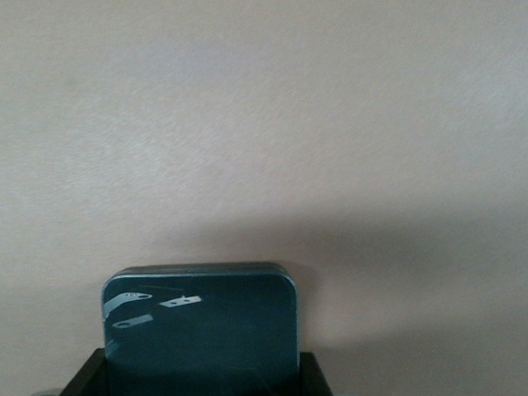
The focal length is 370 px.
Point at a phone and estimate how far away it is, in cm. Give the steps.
Location: (201, 337)
Opposite edges: (107, 365), (298, 359)
Span in pixels = sqrt((298 - 107)**2 + (365 - 359)**2) = 191 px
Physical span ~ 7.0 cm
Depth = focal length * physical span / span in pixels = 370 * 7.0 / 191 = 13.6 cm
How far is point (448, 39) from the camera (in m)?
0.145
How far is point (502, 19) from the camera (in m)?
0.142
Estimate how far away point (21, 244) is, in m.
0.166
